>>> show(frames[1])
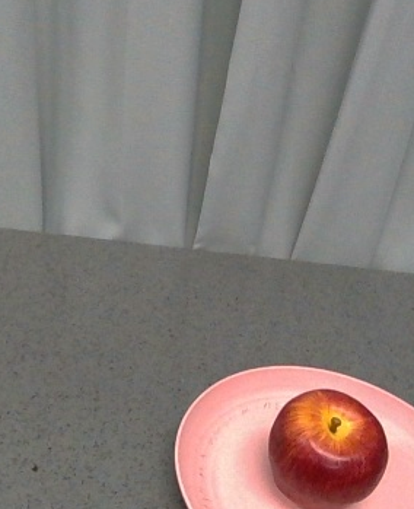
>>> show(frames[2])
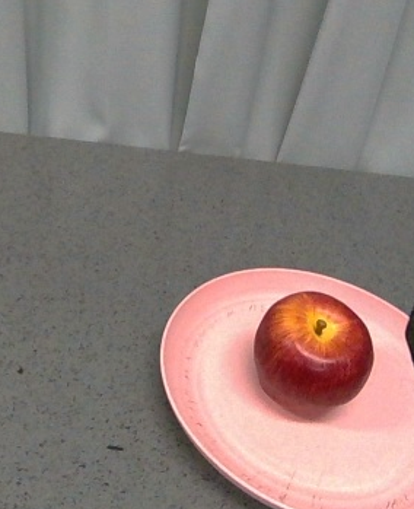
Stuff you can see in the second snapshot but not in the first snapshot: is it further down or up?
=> down
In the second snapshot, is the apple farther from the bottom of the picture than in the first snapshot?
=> yes
